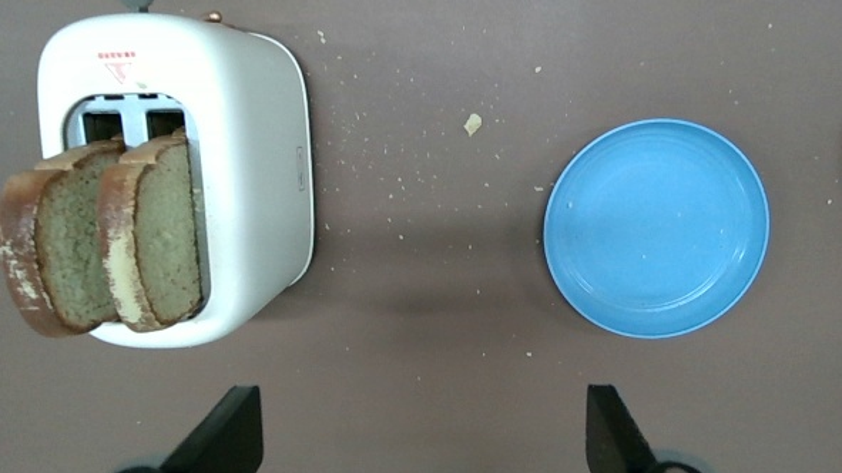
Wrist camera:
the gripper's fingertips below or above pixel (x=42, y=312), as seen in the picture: Below.
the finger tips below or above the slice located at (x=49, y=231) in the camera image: Below.
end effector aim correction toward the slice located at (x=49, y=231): Left by 20.9 cm, up by 2.8 cm.
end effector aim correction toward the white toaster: Left by 18.8 cm, up by 11.6 cm.
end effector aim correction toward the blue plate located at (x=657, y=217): Right by 18.9 cm, up by 0.6 cm.
